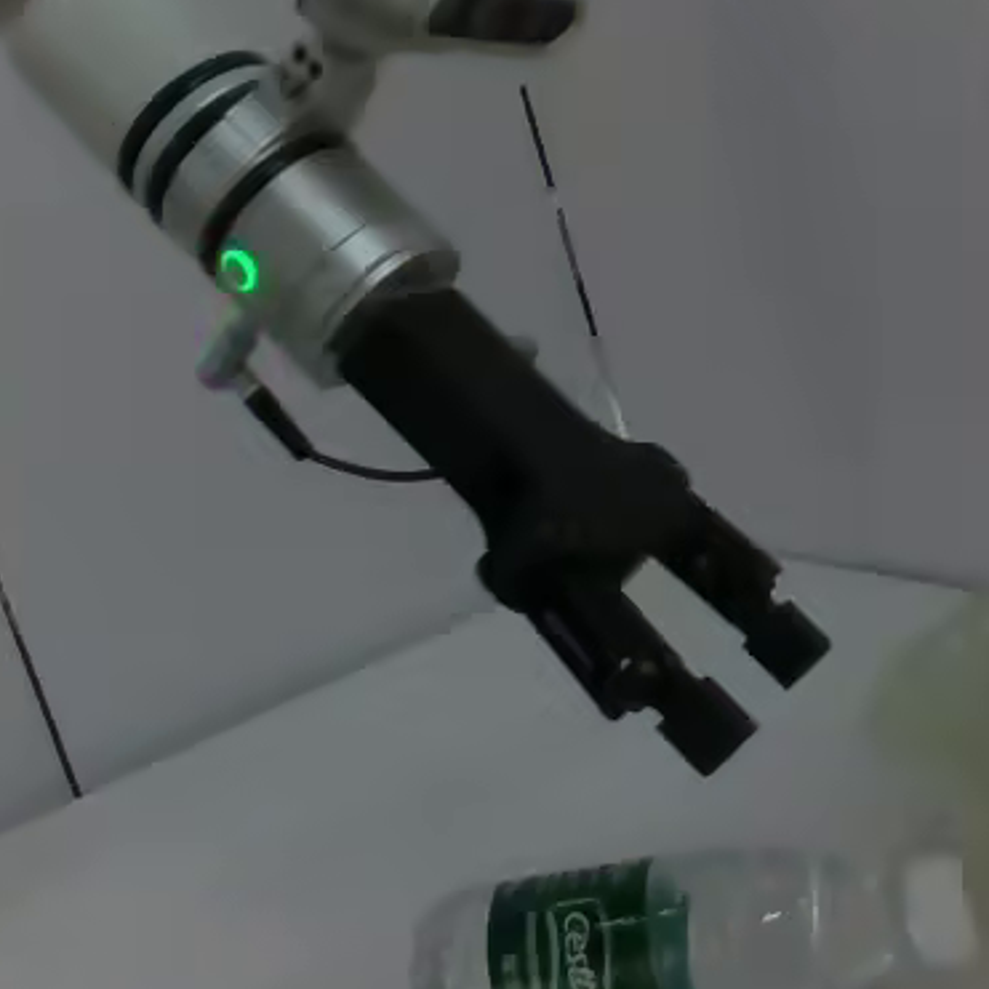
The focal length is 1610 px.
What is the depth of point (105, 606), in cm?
94.9
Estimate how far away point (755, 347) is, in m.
0.919
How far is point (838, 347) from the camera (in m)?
0.857
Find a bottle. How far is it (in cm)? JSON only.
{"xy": [705, 955], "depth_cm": 48.8}
